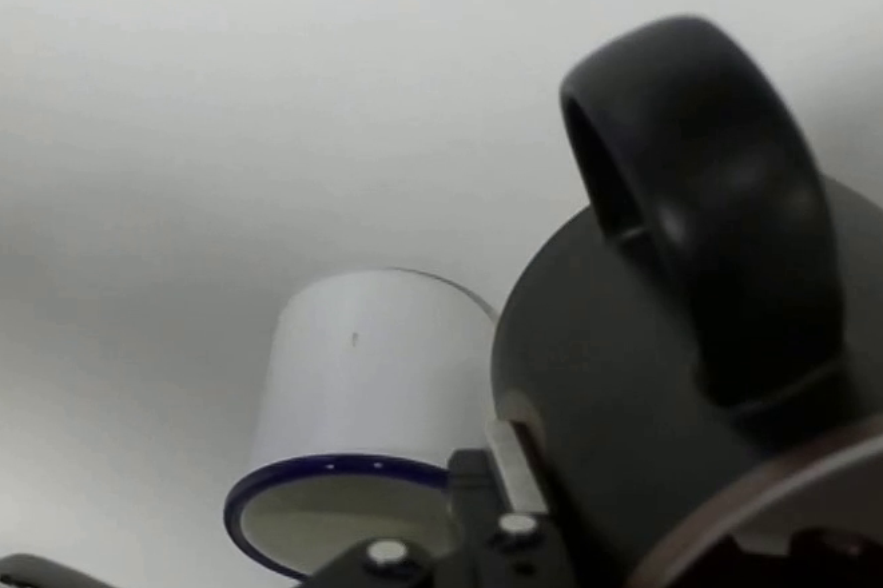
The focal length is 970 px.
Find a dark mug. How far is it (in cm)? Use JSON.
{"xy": [771, 377], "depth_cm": 12.1}
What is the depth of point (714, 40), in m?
0.125
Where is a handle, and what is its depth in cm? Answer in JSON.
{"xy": [700, 177], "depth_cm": 11.6}
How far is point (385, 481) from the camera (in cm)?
26.2
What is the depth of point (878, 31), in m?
0.231
